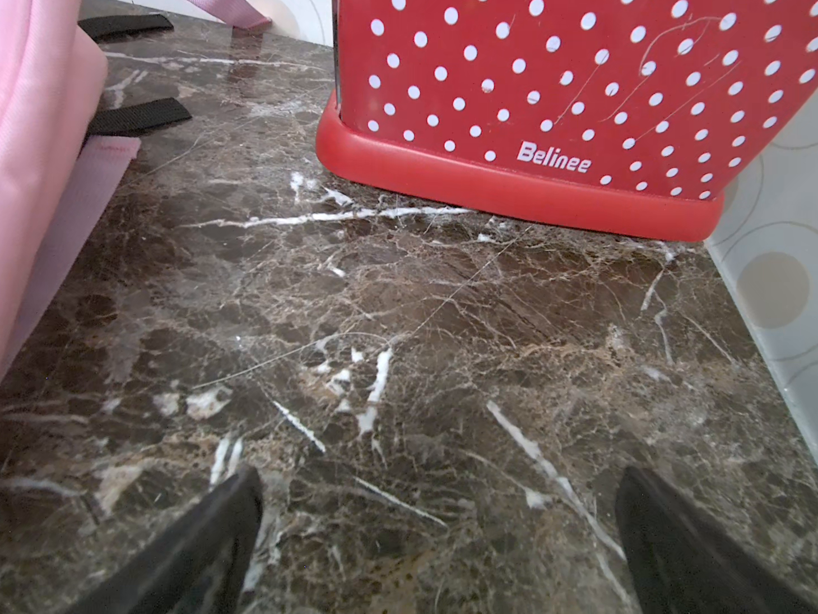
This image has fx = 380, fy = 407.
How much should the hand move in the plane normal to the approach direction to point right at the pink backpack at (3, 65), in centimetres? Left: 16.5 cm, up: 9.1 cm.
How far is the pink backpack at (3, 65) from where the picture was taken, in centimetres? 14.1 cm.
